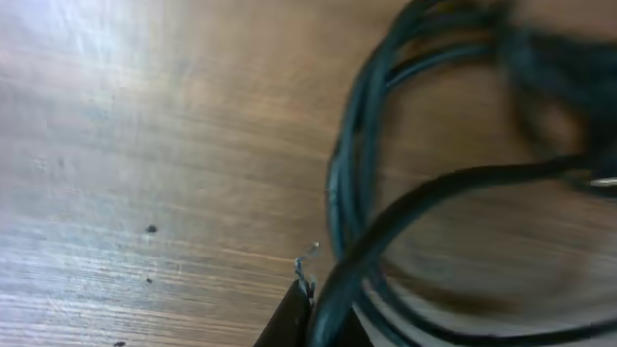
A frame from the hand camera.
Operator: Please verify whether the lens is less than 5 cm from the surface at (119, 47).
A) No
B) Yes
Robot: A) No
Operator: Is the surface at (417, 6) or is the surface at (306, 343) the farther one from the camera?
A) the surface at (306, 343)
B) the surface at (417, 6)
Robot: B) the surface at (417, 6)
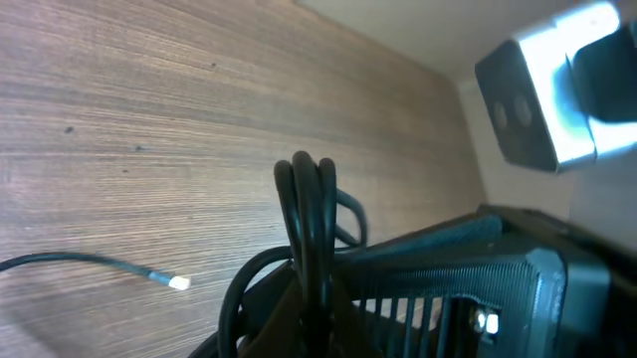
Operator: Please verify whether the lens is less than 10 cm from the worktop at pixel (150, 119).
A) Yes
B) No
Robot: B) No
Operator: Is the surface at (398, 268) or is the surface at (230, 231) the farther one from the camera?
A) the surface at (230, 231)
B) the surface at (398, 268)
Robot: A) the surface at (230, 231)
